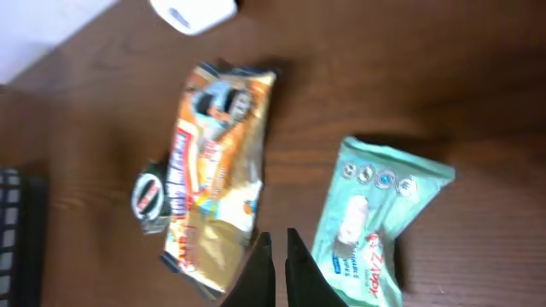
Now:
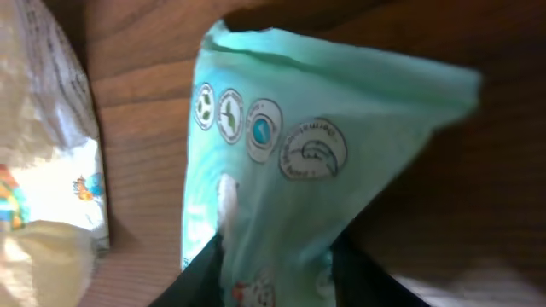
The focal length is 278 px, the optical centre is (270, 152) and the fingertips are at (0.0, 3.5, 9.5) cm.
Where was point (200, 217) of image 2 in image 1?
[336, 216]
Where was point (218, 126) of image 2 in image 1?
[357, 177]
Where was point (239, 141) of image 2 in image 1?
[370, 182]
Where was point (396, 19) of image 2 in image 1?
[431, 151]
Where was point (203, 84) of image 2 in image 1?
[350, 161]
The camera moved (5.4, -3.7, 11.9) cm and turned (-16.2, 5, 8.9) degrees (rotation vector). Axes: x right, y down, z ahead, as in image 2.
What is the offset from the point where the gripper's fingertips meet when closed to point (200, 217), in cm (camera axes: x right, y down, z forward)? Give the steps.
Match in image 1: (336, 216)
Lens distortion: small
With the camera's turn undone = (336, 216) rotated by (16.2, -5, -8.9) degrees = (312, 127)
Shift in x = 312 - 200 = 112 px
Pixels from centre = 312 - 270 = 42 px
Depth = (focal length · move right - pixels from centre · move ahead) / shift = (278 · 5.4 - 42 · 11.9) / 112 = (1501.2 - 499.8) / 112 = 1001.4 / 112 = 8.9 cm
Right of the camera = (x - centre x) · depth / focal length = (200 - 270) · 8.9 / 278 = -2.2 cm
Down from the camera = (y - centre y) · depth / focal length = (217 - 152) · 8.9 / 278 = 2.1 cm
From the fingertips = (right, down, depth) - fingertips = (-2.2, 2.1, 8.9) - (0.0, 3.5, 9.5) = (-2.2, -1.4, -0.6) cm
If I closed now, would that point be between the fingertips? maybe
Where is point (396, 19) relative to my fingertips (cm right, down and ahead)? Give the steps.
Match in image 1: (431, 151)
Lens distortion: small
With the camera's turn undone = (431, 151) rotated by (16.2, -5, -8.9) degrees = (399, 48)
Shift in y = 48 - 19 = 29 px
Pixels from centre = 48 - 152 = -104 px
Depth = (focal length · move down - pixels from centre · move ahead) / shift = (278 · (-3.7) - (-104) · 11.9) / 29 = (-1028.6 - (-1237.6)) / 29 = 209 / 29 = 7.2 cm
Right of the camera = (x - centre x) · depth / focal length = (396 - 270) · 7.2 / 278 = 3.3 cm
Down from the camera = (y - centre y) · depth / focal length = (19 - 152) · 7.2 / 278 = -3.4 cm
From the fingertips = (right, down, depth) - fingertips = (3.3, -3.4, 7.2) - (0.0, 3.5, 9.5) = (3.3, -6.9, -2.3) cm
If I closed now, would that point be between the fingertips? no
